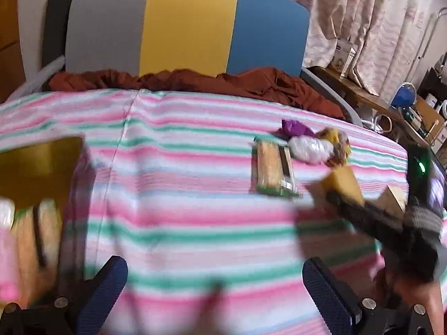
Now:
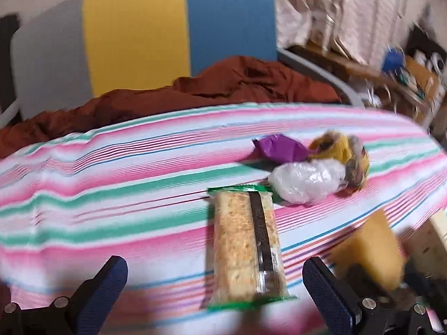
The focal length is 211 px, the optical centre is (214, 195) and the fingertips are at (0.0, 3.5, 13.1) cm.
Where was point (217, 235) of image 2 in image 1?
[260, 157]
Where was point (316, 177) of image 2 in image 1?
[315, 146]
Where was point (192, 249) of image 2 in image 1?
[244, 165]
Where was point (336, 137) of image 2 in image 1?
[331, 129]
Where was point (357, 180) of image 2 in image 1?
[340, 157]
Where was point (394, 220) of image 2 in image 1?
[364, 190]
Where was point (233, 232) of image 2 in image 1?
[270, 157]
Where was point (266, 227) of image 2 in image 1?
[287, 160]
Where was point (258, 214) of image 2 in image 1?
[282, 155]
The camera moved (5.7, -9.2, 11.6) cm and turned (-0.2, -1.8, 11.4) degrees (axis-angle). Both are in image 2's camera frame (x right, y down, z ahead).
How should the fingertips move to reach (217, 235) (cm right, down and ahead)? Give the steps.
Match in image 1: (260, 157)
Lens distortion: small
Corrected for the turn = (260, 157) rotated by (0.2, 1.8, -11.4) degrees = (258, 147)
Parallax in y = 147 - 235 = -88 px
Pixels from centre = 147 - 195 = -48 px
Depth = (focal length × move down - pixels from centre × move ahead) / parallax = (211 × (-9.2) - (-48) × 11.6) / (-88) = (-1941.2 - (-556.8)) / (-88) = -1384.4 / (-88) = 15.7 cm
Right of the camera = (x - centre x) × depth / focal length = (217 - 214) × 15.7 / 211 = 0.2 cm
Down from the camera = (y - centre y) × depth / focal length = (235 - 195) × 15.7 / 211 = 3.0 cm
From the fingertips = (right, down, depth) - fingertips = (0.2, 3.0, 15.7) - (0.0, 3.5, 13.1) = (0.2, -0.5, 2.6) cm
Between the fingers? no
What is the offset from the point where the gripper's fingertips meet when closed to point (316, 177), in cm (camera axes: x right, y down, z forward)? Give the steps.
Match in image 1: (315, 146)
Lens distortion: too large to triangulate
Depth ≈ 17.3 cm
Right of the camera ≈ 9.2 cm
Down from the camera ≈ -1.6 cm
From the fingertips = (right, down, depth) - fingertips = (9.2, -1.6, 17.3) - (0.0, 3.5, 13.1) = (9.2, -5.1, 4.2) cm
Between the fingers? no
